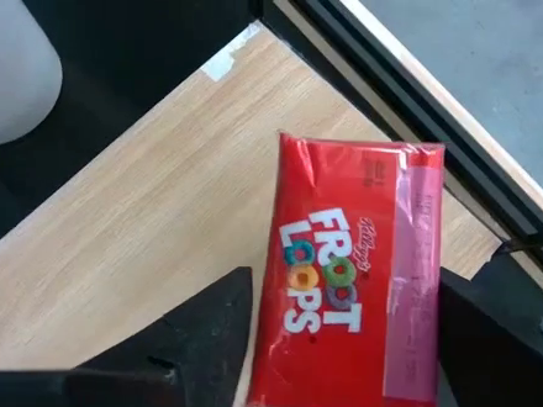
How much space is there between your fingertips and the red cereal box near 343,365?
2.2cm.
